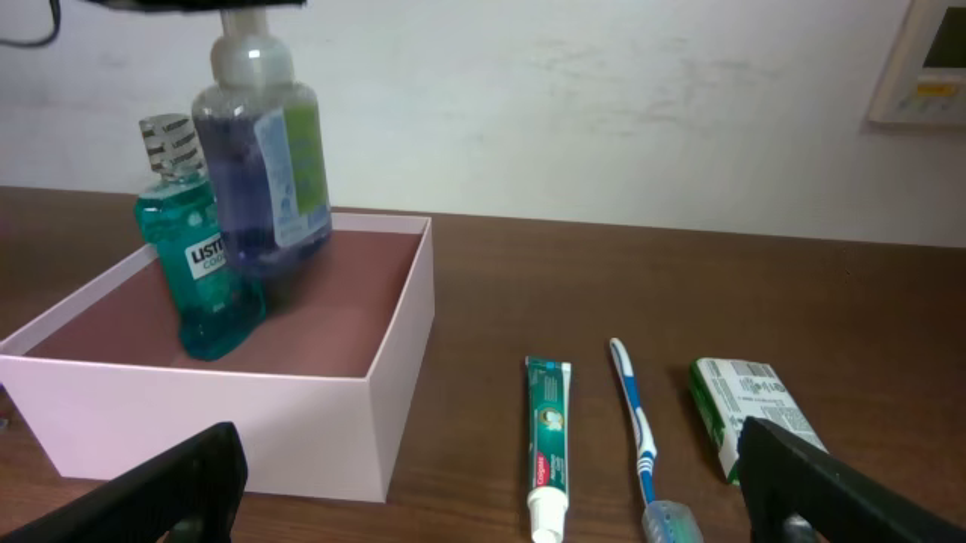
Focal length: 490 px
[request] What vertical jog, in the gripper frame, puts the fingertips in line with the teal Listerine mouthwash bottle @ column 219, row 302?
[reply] Down by 100 mm.
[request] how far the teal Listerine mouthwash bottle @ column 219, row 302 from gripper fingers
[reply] 327 mm.
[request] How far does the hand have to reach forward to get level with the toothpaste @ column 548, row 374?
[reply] 215 mm.
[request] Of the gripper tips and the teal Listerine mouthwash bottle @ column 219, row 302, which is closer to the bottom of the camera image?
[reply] The gripper tips.
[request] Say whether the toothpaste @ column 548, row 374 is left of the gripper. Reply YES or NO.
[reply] NO.
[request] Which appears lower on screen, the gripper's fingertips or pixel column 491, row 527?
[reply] Pixel column 491, row 527.
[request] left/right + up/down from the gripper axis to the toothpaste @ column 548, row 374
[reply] Right by 48 mm / down by 142 mm.
